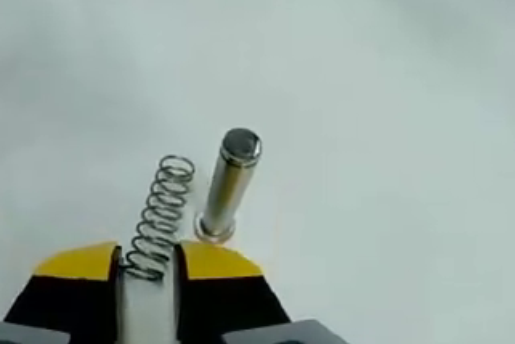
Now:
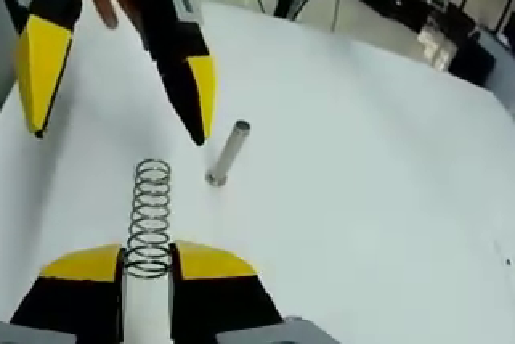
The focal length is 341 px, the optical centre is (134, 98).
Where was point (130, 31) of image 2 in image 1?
[27, 2]
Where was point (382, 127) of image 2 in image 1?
[413, 25]
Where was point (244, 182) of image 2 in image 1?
[266, 208]
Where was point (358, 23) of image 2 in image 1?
out of view
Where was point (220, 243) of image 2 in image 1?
out of view
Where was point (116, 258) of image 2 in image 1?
on the gripper
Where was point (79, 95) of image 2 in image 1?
out of view
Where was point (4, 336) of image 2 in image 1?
on the gripper
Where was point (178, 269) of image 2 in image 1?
on the gripper
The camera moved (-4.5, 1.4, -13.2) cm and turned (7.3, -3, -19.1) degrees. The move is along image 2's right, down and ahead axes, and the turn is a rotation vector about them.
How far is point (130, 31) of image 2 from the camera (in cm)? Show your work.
In image 1: (27, 2)
Lens distortion: too large to triangulate
Depth by eye: about 41.4 cm
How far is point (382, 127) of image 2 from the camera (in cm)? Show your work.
In image 1: (413, 25)
Lens distortion: too large to triangulate
Depth by eye: about 34.8 cm
